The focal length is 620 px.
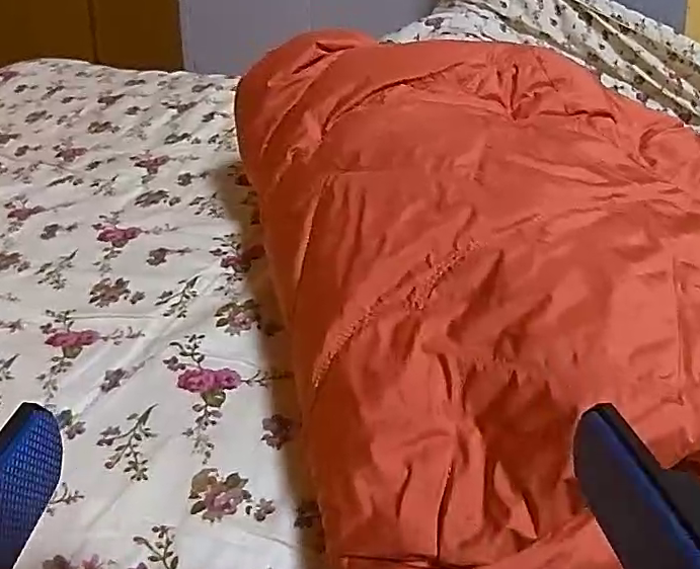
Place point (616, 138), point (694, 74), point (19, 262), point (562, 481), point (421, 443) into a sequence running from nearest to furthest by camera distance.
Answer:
point (562, 481) < point (421, 443) < point (616, 138) < point (19, 262) < point (694, 74)

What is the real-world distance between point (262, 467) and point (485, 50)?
258mm

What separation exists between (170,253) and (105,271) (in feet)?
0.149

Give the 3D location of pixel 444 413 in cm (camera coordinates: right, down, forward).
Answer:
(3.1, 4.3, 20.3)

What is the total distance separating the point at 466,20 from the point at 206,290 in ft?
2.434

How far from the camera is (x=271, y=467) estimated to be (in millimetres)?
265

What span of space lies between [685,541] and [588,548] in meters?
0.132

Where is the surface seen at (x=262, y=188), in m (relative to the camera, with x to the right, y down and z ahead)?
(-0.049, -0.054, 0.348)

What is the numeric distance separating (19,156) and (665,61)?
3.338 ft

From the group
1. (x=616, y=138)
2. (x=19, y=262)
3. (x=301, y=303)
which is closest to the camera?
(x=301, y=303)

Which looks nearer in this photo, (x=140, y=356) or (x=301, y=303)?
(x=301, y=303)

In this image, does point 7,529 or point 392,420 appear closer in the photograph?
point 7,529

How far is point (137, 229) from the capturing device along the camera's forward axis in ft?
1.403

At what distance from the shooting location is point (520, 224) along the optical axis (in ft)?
0.767

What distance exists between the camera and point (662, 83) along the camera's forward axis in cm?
97.8

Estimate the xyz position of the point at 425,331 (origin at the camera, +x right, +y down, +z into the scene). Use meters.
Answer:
(0.027, 0.017, 0.218)

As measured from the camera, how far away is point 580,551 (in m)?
0.189

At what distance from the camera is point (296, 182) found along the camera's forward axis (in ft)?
1.022

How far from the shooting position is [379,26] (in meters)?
1.522

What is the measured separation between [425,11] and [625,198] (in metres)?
1.373

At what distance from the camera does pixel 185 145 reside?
530mm

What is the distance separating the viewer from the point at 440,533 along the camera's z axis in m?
0.183
